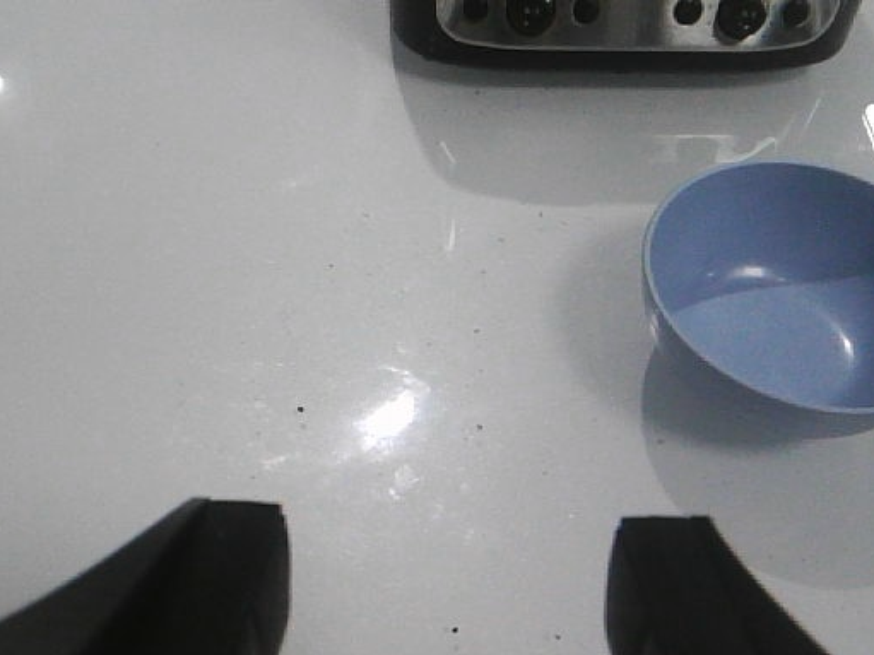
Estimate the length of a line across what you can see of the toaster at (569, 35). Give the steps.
Real span ~ 25.1 cm
Edges: (397, 35), (845, 35)
Span in pixels = 845 - 397 = 448 px
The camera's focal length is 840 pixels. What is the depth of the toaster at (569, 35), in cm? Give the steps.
Depth = focal length * real span / span in pixels = 840 * 25.1 / 448 = 47.1 cm
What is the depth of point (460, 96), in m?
0.485
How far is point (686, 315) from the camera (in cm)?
39.3
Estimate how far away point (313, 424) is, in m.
0.360
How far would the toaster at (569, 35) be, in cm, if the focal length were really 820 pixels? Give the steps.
Depth = focal length * real span / span in pixels = 820 * 25.1 / 448 = 45.9 cm
